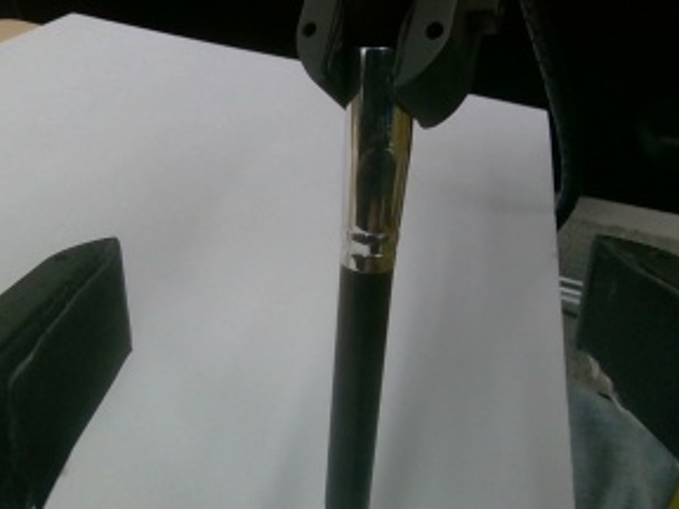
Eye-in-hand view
Input: What's the span of the silver ferrule at <378, 159> along its longest direction? Round it.
Output: 4 centimetres.
